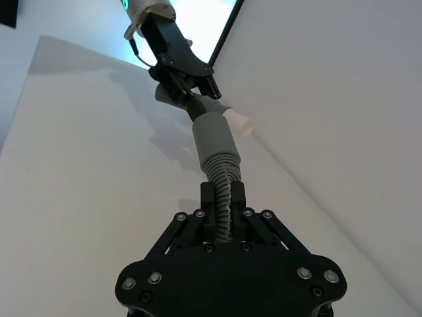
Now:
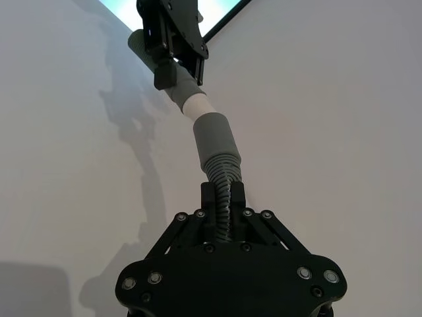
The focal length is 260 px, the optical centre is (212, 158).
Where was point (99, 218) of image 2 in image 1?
[144, 251]
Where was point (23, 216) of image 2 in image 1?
[83, 267]
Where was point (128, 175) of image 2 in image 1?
[162, 206]
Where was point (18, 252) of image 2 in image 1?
[84, 295]
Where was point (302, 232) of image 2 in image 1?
[362, 205]
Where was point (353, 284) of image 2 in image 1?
out of view
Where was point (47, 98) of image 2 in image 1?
[83, 165]
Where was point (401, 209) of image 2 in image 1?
out of view
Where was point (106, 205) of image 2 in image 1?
[147, 239]
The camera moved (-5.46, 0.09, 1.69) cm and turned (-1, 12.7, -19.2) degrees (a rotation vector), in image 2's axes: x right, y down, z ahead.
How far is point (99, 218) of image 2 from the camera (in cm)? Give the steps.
Match in image 1: (144, 251)
Lens distortion: small
With the camera's turn undone = (144, 251) rotated by (1, -12.7, 19.2) degrees = (49, 215)
Parallax in x = 49 − 99 = -50 px
Pixels from centre = 49 − 212 = -163 px
Depth = (focal length × move right − pixels from centre × move ahead) ÷ parallax = (260 × (-5.46) − (-163) × 1.69) ÷ (-50) = (-1419.6 − (-275.47)) ÷ (-50) = -1144.13 ÷ (-50) = 22.9 cm
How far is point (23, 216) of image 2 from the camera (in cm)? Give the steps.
Match in image 1: (83, 267)
Lens distortion: small
With the camera's turn undone = (83, 267) rotated by (1, -12.7, 19.2) degrees = (-32, 213)
Parallax in x = -32 − 23 = -55 px
Pixels from centre = -32 − 212 = -244 px
Depth = (focal length × move right − pixels from centre × move ahead) ÷ parallax = (260 × (-5.46) − (-244) × 1.69) ÷ (-55) = (-1419.6 − (-412.36)) ÷ (-55) = -1007.24 ÷ (-55) = 18.3 cm
